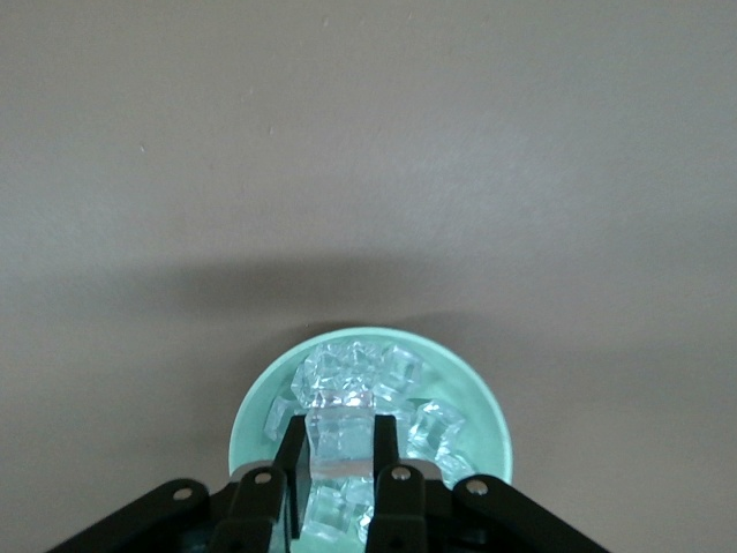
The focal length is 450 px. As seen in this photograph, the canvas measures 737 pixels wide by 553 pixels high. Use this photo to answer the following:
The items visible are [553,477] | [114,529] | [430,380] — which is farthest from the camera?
[553,477]

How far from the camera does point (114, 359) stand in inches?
10.39

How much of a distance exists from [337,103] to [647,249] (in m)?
0.193

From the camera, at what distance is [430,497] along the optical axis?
0.372 ft

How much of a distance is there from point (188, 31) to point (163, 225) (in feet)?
0.355

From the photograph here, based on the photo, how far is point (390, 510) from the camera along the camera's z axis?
0.099 metres

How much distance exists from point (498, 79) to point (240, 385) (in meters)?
0.227

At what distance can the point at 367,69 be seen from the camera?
0.804 feet

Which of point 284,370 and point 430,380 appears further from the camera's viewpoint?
point 430,380

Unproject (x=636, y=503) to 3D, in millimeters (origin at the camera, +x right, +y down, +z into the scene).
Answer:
(161, 136, 263)

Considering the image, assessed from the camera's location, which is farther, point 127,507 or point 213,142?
point 213,142

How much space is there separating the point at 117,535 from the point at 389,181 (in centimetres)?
20.0

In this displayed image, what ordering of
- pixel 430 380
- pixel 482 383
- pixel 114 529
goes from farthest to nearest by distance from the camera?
pixel 430 380, pixel 482 383, pixel 114 529

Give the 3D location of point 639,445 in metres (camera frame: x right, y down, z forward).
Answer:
(0.160, 0.100, 0.260)

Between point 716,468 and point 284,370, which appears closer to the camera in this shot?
point 284,370

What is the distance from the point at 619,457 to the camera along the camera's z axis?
261 millimetres

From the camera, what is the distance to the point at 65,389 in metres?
0.267

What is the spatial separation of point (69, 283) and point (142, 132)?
98 millimetres

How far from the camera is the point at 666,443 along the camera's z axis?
260 mm

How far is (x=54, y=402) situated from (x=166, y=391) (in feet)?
0.227

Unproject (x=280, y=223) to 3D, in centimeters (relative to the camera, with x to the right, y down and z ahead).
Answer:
(-5.0, -3.0, 25.4)

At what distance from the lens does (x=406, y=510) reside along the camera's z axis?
0.325 ft

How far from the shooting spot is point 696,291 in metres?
0.251
